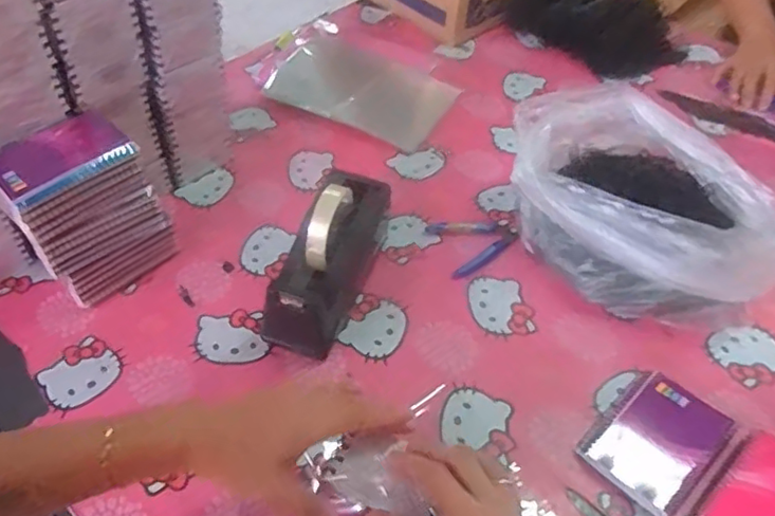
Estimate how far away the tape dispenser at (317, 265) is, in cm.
70.8
